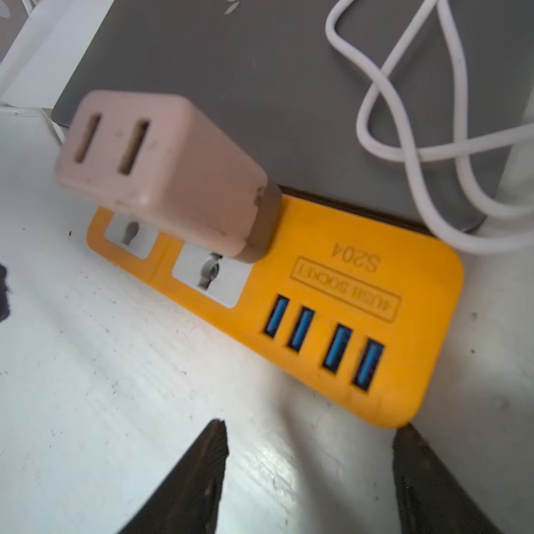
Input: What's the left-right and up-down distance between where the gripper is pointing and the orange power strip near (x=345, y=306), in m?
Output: Move 0.012 metres right and 0.036 metres up to align with the orange power strip.
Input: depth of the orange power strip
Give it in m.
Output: 0.092 metres, roughly.
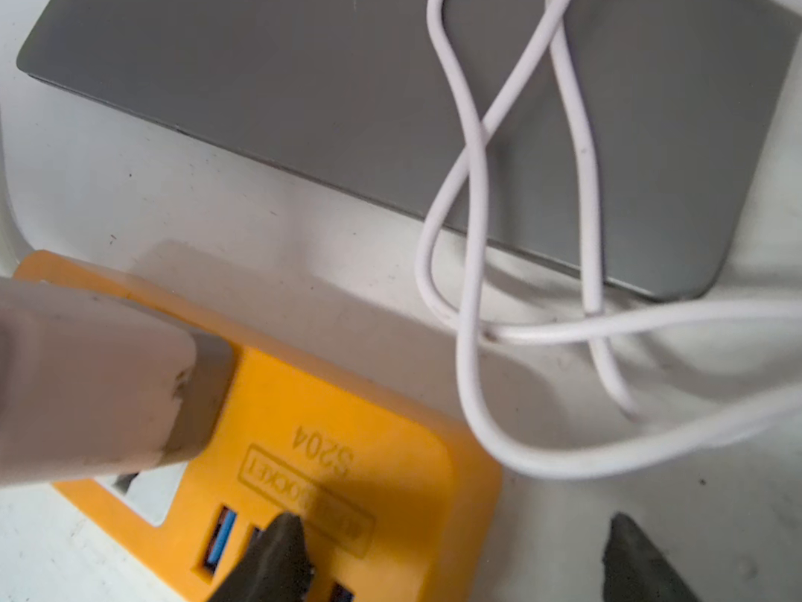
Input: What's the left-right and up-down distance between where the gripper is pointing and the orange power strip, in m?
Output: Move 0.025 metres left and 0.011 metres up to align with the orange power strip.
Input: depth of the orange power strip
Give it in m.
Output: 0.099 metres, roughly.
